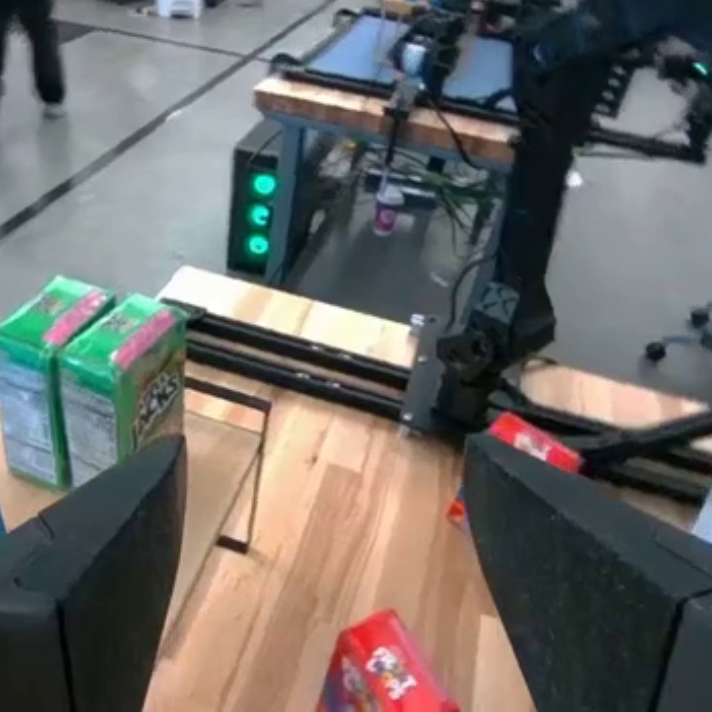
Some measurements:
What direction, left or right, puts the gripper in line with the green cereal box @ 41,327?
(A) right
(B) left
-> B
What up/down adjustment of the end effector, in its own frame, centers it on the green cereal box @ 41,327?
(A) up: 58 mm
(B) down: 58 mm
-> B
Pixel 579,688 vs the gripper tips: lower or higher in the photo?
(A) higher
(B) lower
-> B
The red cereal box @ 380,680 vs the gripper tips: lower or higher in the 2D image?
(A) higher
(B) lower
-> B
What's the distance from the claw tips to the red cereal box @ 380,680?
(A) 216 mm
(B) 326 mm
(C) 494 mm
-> B
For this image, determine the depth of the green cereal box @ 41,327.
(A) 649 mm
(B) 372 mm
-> B
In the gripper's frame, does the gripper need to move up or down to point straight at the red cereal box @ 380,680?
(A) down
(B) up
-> A
